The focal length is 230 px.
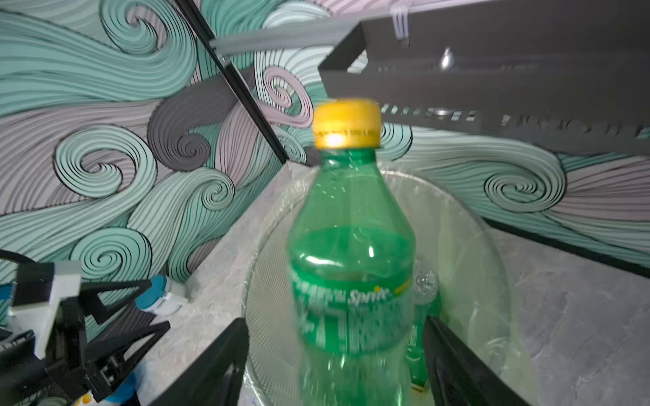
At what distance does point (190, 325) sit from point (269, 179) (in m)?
0.52

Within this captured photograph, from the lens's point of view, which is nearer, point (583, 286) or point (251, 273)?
point (251, 273)

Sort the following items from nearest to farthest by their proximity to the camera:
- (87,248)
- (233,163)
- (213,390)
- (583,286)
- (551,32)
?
(213,390), (551,32), (583,286), (87,248), (233,163)

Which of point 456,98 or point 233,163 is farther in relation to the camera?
point 233,163

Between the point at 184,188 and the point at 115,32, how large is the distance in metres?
0.37

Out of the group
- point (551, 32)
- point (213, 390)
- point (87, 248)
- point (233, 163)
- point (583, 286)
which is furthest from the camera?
point (233, 163)

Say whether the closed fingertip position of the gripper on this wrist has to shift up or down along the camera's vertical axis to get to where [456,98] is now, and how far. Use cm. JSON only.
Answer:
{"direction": "up", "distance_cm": 14.0}

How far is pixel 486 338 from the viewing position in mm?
184

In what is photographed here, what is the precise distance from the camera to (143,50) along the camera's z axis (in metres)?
0.55

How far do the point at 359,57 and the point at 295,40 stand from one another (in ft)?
0.60

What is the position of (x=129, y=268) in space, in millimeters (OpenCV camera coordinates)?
(-563, 178, 639)

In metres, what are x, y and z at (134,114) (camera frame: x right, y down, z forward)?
(-0.487, -0.200, 0.568)

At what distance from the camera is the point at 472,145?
0.42m

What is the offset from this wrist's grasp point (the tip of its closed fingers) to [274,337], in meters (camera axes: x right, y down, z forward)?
(-0.060, 0.086, 0.148)

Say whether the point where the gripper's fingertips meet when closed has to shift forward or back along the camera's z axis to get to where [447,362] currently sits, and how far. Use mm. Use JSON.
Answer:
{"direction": "back", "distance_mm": 18}

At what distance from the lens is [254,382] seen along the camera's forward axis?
197 millimetres

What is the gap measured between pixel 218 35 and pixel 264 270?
66.5 centimetres

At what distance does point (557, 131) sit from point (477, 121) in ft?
0.19

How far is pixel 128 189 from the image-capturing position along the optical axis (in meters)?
0.59

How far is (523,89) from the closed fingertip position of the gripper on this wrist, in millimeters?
218

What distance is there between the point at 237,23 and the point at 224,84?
7.27 inches

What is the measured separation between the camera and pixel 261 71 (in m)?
0.62

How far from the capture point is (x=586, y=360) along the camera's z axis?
341mm

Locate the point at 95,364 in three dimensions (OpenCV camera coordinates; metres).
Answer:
(-0.272, 0.177, 0.264)

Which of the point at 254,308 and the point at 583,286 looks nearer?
the point at 254,308

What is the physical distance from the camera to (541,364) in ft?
1.16

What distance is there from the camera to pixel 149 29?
549mm
